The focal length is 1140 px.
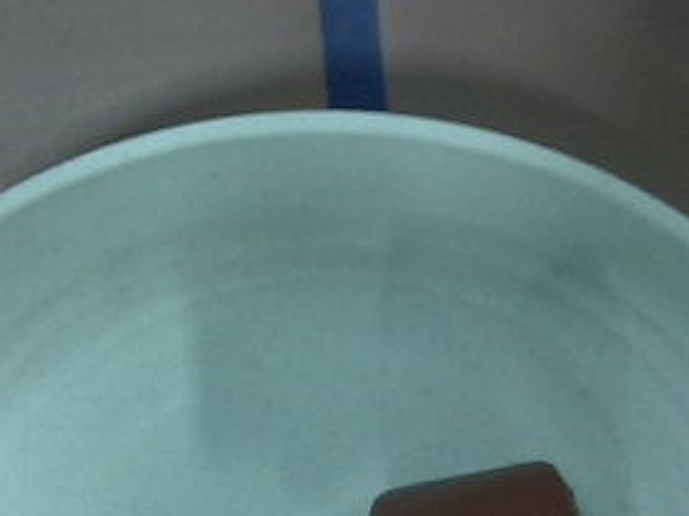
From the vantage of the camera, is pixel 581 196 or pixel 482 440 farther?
pixel 482 440

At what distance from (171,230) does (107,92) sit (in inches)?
1.07

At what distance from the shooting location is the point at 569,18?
0.623 ft

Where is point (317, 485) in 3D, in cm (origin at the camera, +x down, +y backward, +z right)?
(4.0, -20.4, -0.5)

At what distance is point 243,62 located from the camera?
19.4cm

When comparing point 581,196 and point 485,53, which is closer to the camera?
point 581,196

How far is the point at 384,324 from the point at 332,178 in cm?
3.1

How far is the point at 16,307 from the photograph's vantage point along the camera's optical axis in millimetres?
191

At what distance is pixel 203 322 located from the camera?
0.20m

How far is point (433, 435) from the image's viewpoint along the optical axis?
202 millimetres

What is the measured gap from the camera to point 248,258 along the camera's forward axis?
19.4 centimetres

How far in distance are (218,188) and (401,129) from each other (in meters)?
0.03

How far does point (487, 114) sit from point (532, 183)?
2.5 cm

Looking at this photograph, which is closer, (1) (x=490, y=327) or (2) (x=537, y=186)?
(2) (x=537, y=186)

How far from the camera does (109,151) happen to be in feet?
0.56

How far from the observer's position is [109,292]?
0.19m

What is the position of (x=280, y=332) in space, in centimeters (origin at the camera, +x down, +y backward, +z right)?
(1.3, -19.9, -1.1)

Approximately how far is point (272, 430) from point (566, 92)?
7.8 cm

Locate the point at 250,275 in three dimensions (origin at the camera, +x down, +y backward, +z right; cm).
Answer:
(0.3, -19.6, -1.6)

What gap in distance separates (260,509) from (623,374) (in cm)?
6.8

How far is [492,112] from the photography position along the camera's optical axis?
0.635 ft
